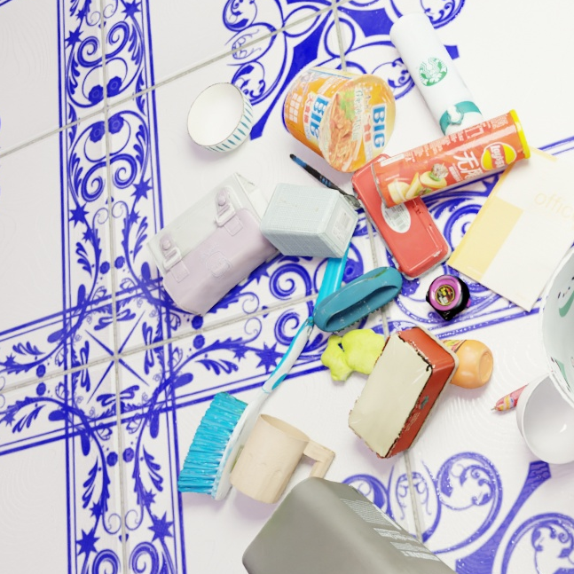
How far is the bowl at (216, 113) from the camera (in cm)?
138.1
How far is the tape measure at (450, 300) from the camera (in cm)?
113.8
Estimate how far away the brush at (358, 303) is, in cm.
117.4
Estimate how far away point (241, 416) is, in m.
1.204
